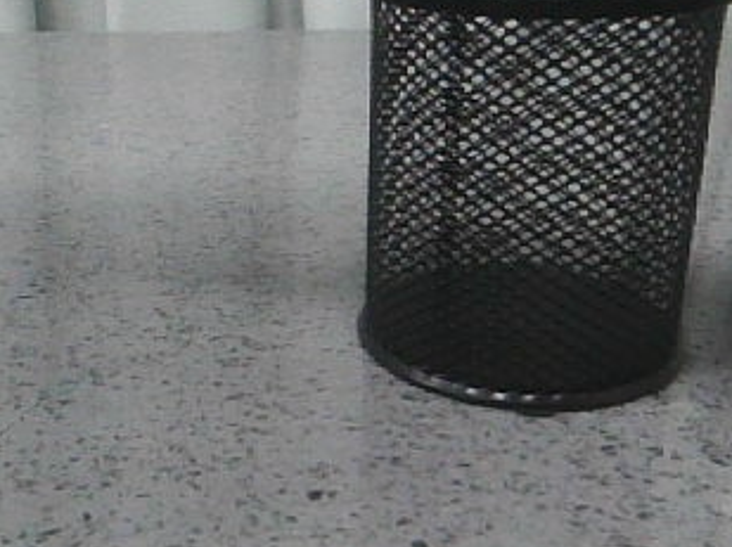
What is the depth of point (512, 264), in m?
0.256
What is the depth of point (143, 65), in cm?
68.0
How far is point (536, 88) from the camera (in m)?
0.241
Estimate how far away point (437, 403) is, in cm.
27.4
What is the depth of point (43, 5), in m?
0.711
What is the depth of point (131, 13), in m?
0.671
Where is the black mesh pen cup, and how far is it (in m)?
(543, 103), 0.243 m
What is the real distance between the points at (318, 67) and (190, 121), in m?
0.082
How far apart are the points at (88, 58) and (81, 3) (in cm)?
3.3
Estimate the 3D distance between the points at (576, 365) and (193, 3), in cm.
45.7
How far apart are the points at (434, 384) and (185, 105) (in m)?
0.444
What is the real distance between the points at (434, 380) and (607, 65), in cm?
8.2
